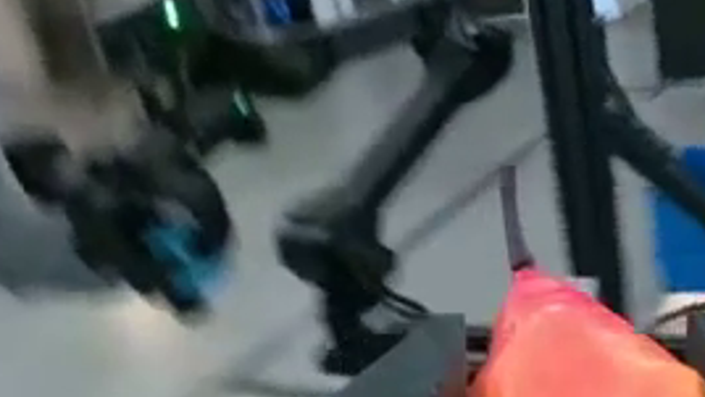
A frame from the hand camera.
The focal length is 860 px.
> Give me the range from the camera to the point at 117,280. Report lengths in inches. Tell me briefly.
It's about 24.3 in away.
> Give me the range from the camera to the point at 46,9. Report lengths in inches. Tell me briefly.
It's about 183.8 in away.
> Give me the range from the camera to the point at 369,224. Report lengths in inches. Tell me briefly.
It's about 29.3 in away.
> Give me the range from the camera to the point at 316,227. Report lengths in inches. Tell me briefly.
It's about 28.8 in away.
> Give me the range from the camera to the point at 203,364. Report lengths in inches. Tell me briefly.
It's about 119.2 in away.
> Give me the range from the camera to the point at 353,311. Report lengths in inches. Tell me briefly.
It's about 29.8 in away.
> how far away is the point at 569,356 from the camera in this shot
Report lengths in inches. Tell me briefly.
3.5 in from the camera.
